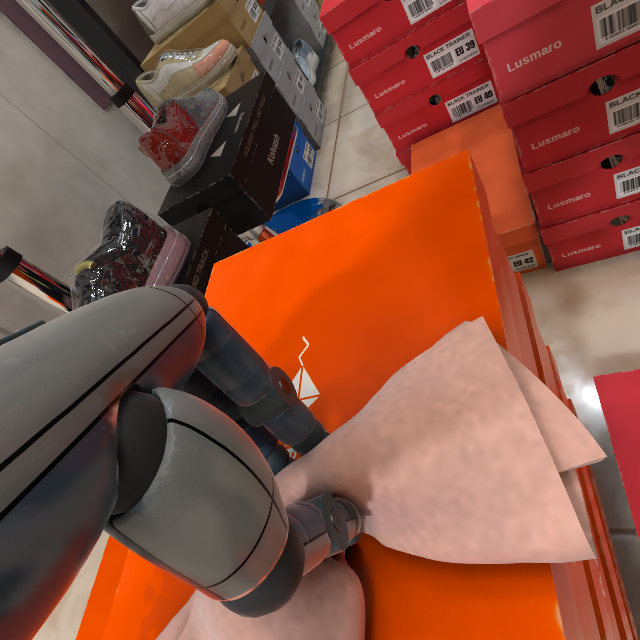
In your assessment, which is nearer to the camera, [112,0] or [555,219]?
[555,219]

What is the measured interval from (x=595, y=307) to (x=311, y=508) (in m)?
0.64

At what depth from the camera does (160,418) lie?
3.16 inches

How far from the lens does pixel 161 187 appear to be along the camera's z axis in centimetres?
165.2

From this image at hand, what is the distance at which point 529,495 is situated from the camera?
0.405ft

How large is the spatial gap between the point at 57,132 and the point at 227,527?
161.1 centimetres

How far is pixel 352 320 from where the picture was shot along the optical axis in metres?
0.23

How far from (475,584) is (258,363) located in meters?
0.10

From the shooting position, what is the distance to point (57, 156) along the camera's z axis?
4.353ft

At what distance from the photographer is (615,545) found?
0.48 metres

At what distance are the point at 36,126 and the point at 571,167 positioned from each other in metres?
1.43

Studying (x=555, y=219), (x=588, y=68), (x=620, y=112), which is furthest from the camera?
(x=555, y=219)

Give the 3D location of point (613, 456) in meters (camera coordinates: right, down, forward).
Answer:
(0.349, 0.162, 0.521)

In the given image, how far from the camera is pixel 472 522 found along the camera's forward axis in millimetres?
127

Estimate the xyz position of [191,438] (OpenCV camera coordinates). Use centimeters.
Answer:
(-2.3, 2.2, 8.0)

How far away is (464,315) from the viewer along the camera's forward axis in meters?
0.19

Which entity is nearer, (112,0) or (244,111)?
(244,111)

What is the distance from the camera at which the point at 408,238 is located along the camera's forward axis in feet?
0.77

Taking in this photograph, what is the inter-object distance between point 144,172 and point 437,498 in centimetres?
172.2

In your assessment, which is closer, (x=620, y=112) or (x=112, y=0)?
(x=620, y=112)

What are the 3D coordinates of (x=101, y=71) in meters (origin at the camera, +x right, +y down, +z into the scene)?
(-0.385, -0.438, 0.772)

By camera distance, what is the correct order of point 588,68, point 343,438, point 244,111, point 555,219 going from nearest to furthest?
point 343,438 < point 588,68 < point 555,219 < point 244,111

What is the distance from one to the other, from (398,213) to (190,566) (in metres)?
0.21
